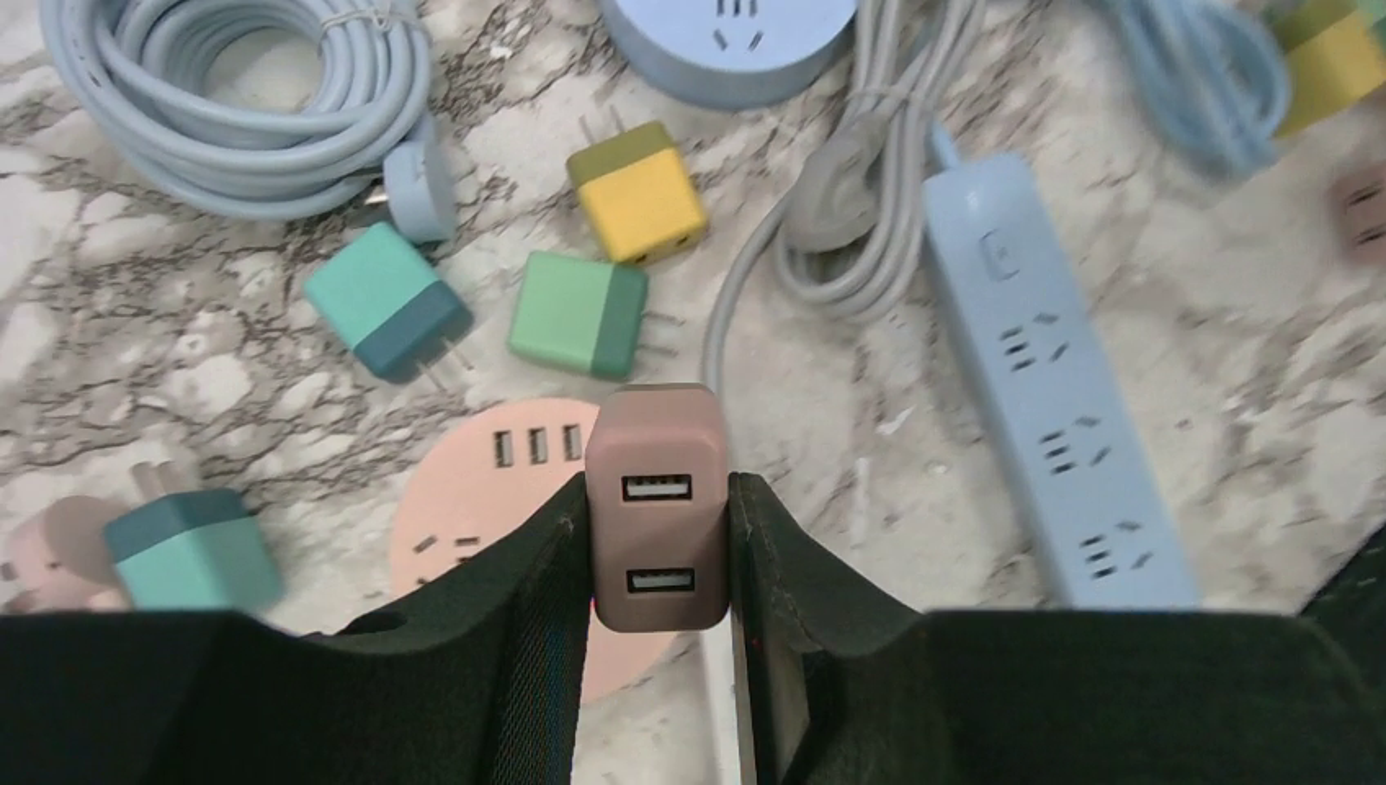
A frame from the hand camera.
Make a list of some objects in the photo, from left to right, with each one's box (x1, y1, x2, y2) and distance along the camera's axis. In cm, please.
1. coiled gray cable: [41, 0, 431, 221], 21.7 cm
2. green usb wall charger: [103, 463, 284, 612], 22.4 cm
3. green usb wall charger: [304, 224, 474, 383], 25.1 cm
4. pink round charging hub: [389, 399, 673, 703], 24.7 cm
5. green usb wall charger: [508, 252, 649, 381], 25.7 cm
6. yellow usb wall charger: [567, 121, 708, 265], 26.4 cm
7. blue power strip: [598, 0, 856, 111], 26.9 cm
8. coiled gray cable: [701, 0, 986, 392], 25.4 cm
9. blue power strip: [923, 155, 1200, 608], 26.6 cm
10. coiled light blue cable: [1090, 0, 1291, 178], 28.9 cm
11. yellow usb wall charger: [1268, 0, 1386, 137], 28.4 cm

